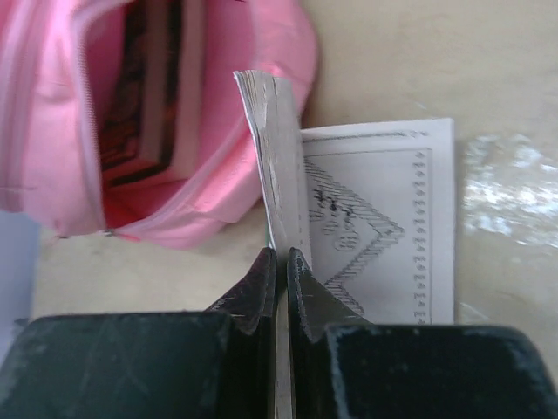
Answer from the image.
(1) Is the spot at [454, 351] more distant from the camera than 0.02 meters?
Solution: yes
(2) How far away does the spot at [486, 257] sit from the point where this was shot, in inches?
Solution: 9.8 inches
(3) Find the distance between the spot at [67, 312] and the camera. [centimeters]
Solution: 56.0 centimeters
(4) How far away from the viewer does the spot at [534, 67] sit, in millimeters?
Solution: 243 millimeters
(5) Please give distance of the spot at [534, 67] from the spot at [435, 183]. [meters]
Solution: 0.106 meters
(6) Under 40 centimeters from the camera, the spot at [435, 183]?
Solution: yes
